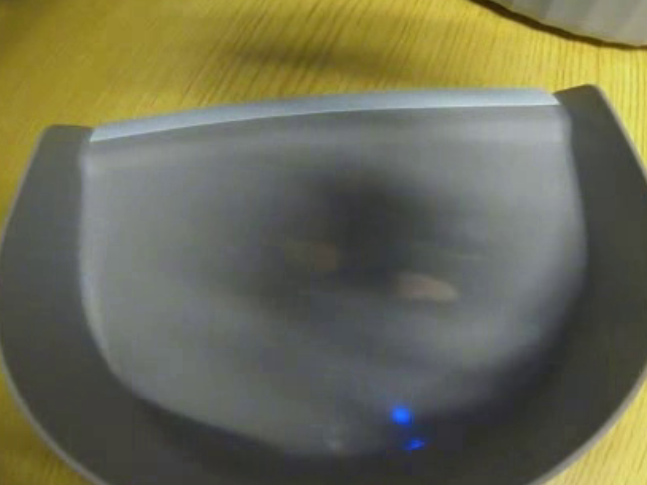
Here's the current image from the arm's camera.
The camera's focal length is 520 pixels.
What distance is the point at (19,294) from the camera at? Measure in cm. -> about 14.1 cm
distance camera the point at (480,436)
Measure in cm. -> about 13.4 cm
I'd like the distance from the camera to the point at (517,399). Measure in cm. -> about 13.9 cm
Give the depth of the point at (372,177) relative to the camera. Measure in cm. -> about 17.4 cm
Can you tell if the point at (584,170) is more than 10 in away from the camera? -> no
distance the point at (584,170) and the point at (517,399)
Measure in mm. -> about 91 mm
